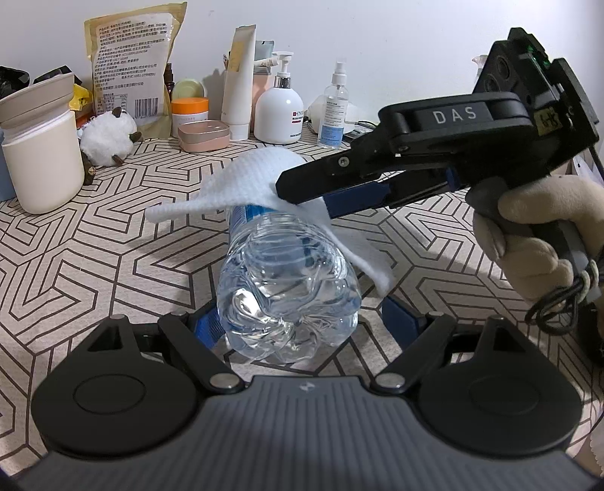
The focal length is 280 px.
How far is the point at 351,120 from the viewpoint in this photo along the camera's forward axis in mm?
441

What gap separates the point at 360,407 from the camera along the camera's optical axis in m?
0.054

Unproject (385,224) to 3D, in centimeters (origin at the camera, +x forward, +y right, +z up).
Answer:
(27.0, 7.9, 1.3)

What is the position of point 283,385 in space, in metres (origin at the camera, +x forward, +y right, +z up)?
(0.062, -0.005, -0.036)

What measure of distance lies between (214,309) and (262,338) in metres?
0.024

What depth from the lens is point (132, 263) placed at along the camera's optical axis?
0.184m

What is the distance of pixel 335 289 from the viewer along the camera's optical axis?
11.3cm

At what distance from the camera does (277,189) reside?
158 mm

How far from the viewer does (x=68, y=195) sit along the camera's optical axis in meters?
0.214

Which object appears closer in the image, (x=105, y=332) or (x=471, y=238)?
(x=105, y=332)

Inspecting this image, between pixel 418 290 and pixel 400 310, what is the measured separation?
10.1 centimetres

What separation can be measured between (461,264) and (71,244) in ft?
1.163

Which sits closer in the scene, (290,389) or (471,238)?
(290,389)

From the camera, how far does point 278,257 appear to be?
0.376 ft

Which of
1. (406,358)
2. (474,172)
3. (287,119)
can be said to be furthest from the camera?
(287,119)

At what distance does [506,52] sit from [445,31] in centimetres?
56.4

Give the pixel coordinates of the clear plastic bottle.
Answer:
(289, 287)

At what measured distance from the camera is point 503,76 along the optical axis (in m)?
0.132

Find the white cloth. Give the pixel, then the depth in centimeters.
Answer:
(261, 178), 17.2 centimeters

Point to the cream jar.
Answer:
(42, 166)
